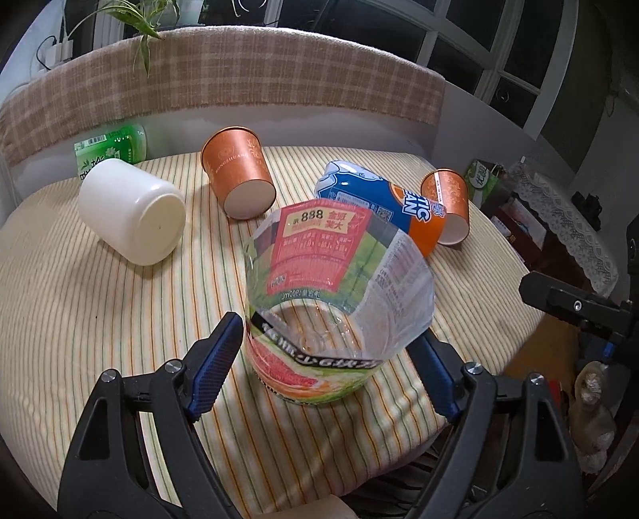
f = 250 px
| distant one of pixel (458, 160), the white cup | Pixel (458, 160). |
| pixel (410, 445) depth | 124 millimeters. |
| pixel (475, 357) distance from viewpoint | 179 millimeters. |
| plaid-covered ledge (x, y) | (240, 76) |
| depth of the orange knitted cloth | Not in frame. |
